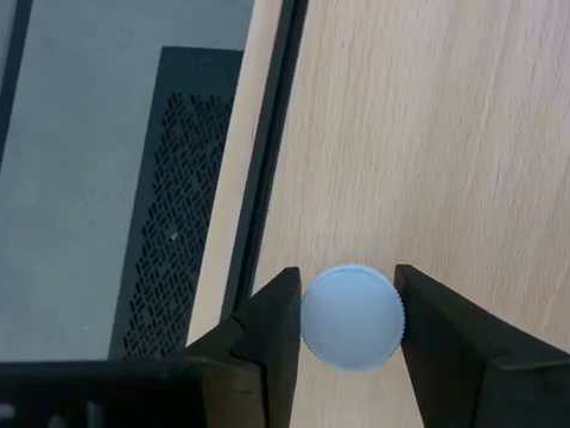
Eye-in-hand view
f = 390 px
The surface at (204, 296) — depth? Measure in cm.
19.8 centimeters.

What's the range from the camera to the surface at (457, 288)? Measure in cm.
14.1 centimeters.

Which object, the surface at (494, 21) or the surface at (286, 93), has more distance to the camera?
The surface at (286, 93).

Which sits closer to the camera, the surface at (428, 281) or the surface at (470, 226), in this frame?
The surface at (428, 281).

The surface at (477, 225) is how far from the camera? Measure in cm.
14.0 centimeters.

